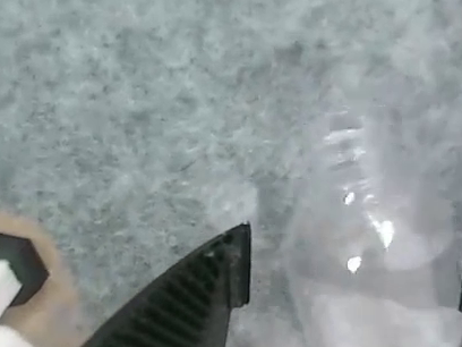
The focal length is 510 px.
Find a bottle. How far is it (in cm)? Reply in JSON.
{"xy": [367, 239], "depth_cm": 14.8}
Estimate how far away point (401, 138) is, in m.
0.139
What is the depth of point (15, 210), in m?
0.139
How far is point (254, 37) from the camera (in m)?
0.127
